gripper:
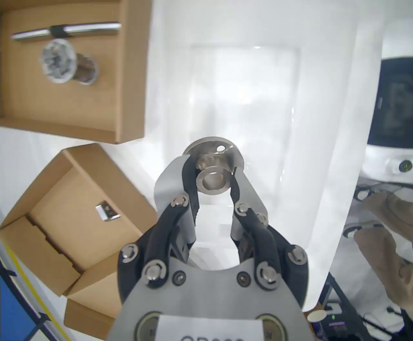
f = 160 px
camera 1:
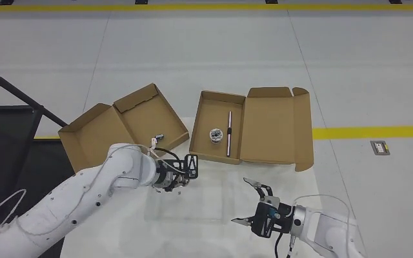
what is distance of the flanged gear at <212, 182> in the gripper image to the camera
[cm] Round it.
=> 14
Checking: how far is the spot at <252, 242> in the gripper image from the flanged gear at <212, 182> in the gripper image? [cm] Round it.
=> 7
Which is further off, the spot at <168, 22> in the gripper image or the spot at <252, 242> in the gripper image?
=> spot at <168, 22> in the gripper image
